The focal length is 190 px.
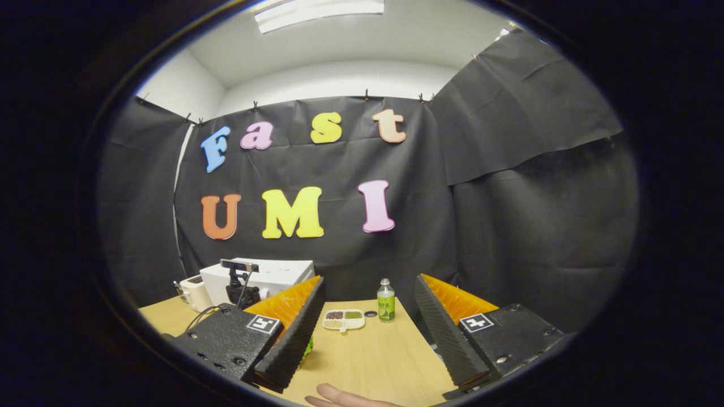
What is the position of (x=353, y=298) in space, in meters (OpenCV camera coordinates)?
(-0.057, 0.537, 0.828)

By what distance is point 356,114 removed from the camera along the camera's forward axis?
3.264 feet

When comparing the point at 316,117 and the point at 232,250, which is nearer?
the point at 232,250

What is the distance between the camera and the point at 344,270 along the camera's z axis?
0.857 m

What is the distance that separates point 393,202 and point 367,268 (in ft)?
1.347

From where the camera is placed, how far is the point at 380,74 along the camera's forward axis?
1239 millimetres

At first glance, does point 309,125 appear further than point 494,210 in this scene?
Yes

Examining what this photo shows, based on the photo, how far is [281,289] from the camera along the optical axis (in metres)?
0.452

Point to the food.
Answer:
(309, 345)

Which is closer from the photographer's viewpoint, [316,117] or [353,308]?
[353,308]

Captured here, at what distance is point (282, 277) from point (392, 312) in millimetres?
402

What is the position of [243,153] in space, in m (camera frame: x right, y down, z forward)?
(-0.760, -0.384, 0.900)

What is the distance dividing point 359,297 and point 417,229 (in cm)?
50.3

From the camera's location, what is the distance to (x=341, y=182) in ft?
3.086

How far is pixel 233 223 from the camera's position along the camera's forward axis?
2.830ft

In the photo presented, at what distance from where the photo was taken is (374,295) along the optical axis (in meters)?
0.835

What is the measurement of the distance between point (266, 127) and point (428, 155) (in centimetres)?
103.8

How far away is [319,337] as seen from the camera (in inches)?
17.06
